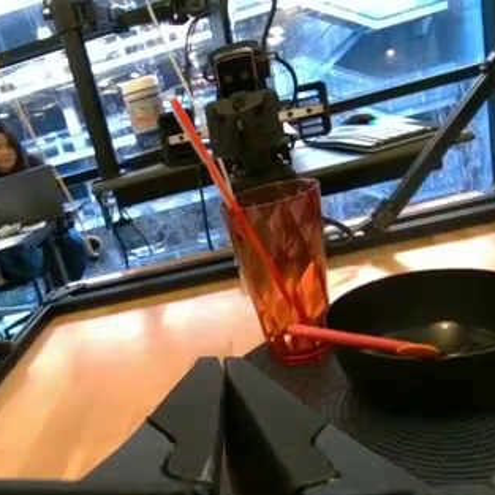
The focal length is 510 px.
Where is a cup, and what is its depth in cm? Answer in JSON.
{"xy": [280, 206], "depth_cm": 43.7}
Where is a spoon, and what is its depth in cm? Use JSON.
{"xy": [356, 340], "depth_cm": 36.8}
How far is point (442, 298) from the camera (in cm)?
45.1
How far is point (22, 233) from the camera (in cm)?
203.7
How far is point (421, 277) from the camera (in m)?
0.457
